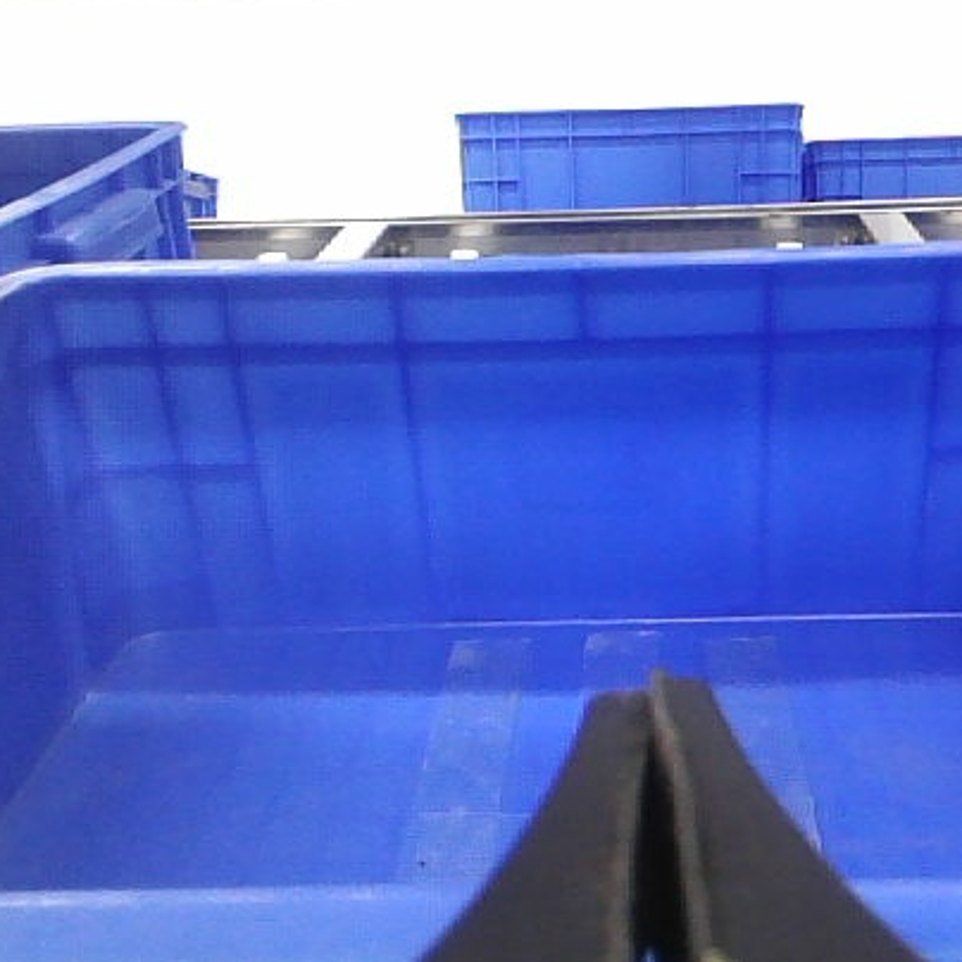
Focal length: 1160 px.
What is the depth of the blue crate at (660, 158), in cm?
129.7
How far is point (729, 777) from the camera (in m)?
0.094
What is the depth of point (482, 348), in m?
0.432
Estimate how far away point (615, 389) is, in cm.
43.7
